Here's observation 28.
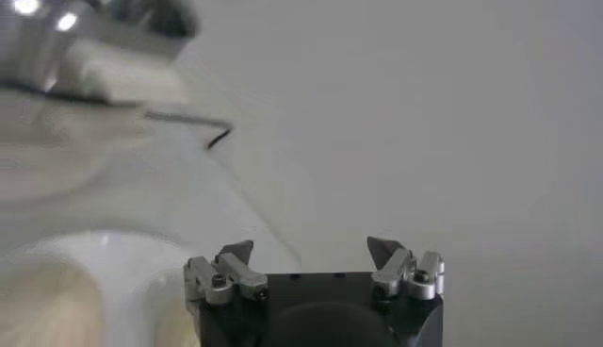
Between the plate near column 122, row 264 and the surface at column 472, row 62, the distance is 49.2 centimeters.
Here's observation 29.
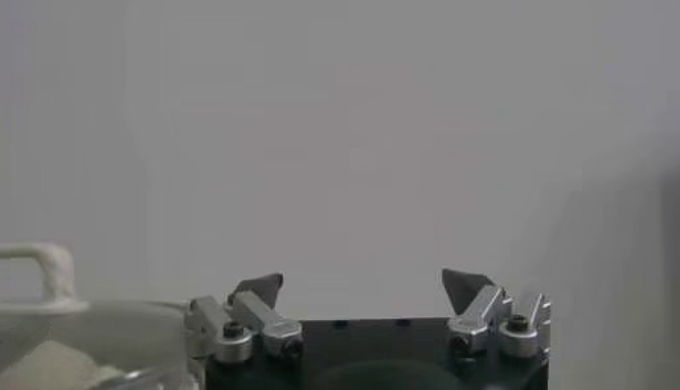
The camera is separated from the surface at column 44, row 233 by 61.1 centimeters.
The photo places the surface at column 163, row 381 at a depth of 23.7 centimeters.
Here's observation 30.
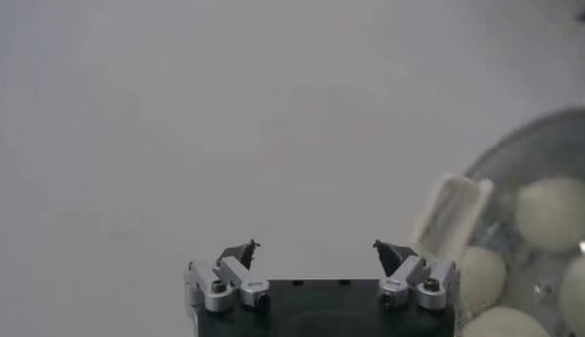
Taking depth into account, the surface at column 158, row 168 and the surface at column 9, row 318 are 33.8 centimeters apart.
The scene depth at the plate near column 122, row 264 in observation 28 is 32.4 centimeters.
